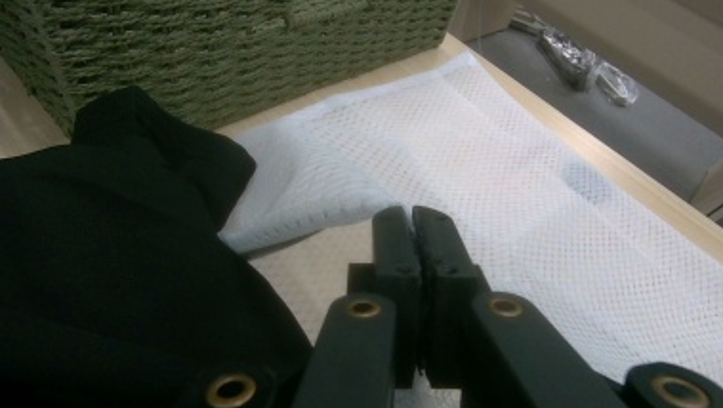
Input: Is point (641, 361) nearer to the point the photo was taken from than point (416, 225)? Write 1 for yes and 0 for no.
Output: 0
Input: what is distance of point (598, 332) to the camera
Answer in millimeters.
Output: 275
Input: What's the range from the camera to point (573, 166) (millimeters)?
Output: 384
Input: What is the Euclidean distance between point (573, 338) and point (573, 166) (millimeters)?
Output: 179
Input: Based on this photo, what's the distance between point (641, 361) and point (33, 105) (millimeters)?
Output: 447
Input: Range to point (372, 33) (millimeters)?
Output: 372
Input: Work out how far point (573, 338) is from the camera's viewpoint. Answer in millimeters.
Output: 268
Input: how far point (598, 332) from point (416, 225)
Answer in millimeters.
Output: 231
